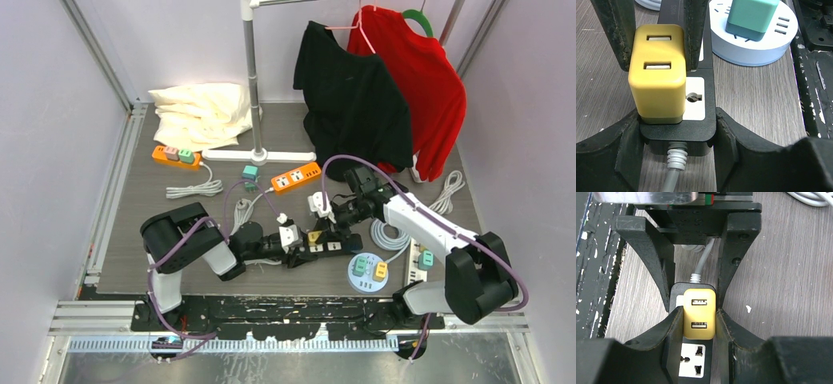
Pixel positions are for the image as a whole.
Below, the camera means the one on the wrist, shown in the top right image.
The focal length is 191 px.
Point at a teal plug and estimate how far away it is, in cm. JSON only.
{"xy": [751, 7], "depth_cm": 17.3}
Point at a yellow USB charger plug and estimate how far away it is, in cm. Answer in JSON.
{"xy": [657, 76], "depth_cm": 8.2}
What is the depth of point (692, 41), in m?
0.08
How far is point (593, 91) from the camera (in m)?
0.20
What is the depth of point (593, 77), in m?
0.21
